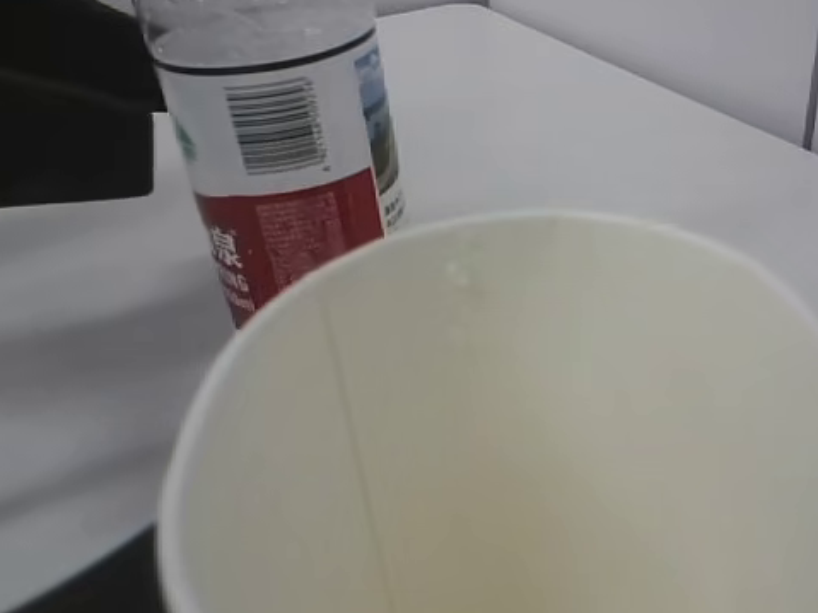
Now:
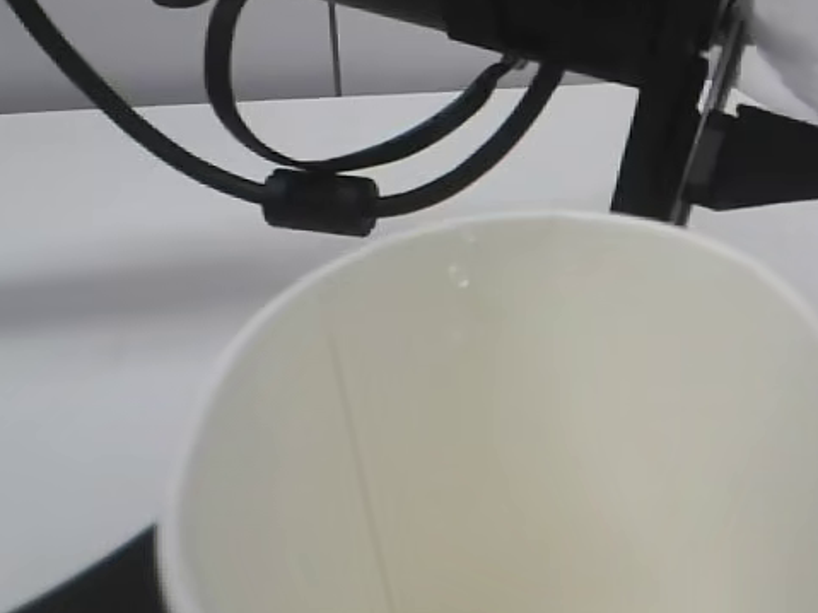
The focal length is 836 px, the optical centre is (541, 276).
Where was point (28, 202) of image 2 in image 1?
out of view
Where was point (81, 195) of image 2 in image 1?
out of view
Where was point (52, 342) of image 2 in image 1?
out of view
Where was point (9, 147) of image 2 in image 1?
out of view
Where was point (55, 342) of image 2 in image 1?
out of view
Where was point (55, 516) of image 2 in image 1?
out of view
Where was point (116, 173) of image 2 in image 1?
out of view
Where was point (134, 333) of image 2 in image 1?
out of view
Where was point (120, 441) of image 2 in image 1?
out of view
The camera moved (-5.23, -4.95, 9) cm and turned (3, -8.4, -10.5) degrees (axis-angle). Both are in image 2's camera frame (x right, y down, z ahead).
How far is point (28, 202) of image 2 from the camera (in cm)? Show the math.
Match in image 1: out of view, so can't triangulate
Depth by eye ≈ 49.6 cm
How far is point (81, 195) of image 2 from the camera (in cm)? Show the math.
Match in image 1: out of view, so can't triangulate
Depth by eye ≈ 50.7 cm
